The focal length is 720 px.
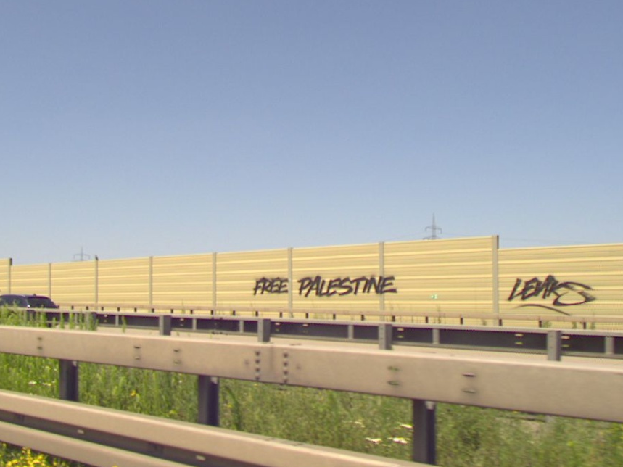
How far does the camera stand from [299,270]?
34100 millimetres

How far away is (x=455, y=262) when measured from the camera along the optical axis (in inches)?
1165

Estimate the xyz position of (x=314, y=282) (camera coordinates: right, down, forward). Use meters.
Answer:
(0.08, 2.22, 33.54)

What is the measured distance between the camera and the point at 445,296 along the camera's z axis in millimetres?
29719

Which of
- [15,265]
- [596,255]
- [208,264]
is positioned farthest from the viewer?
[15,265]

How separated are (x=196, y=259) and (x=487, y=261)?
1589 centimetres

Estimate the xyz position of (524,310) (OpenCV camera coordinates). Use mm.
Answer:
(7898, 2848, 27869)

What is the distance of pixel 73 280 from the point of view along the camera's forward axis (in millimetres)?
44499

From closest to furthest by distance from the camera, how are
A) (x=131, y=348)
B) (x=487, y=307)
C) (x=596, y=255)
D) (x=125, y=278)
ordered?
(x=131, y=348) < (x=596, y=255) < (x=487, y=307) < (x=125, y=278)

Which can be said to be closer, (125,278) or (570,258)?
(570,258)

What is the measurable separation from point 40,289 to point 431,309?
2833 centimetres

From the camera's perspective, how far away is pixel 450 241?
2974 cm

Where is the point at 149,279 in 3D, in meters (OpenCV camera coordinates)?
(-9.21, 2.55, 40.23)

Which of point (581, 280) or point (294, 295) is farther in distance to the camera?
point (294, 295)

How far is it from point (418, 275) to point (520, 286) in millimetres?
4190

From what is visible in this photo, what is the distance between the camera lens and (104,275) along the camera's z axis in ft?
140

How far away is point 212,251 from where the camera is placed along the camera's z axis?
123ft

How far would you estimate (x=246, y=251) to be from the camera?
36.0 metres

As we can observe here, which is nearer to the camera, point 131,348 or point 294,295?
point 131,348

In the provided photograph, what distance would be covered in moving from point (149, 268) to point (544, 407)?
39.0m

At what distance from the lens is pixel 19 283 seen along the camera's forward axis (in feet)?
158

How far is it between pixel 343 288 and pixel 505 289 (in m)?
7.34

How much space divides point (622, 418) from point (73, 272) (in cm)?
4504
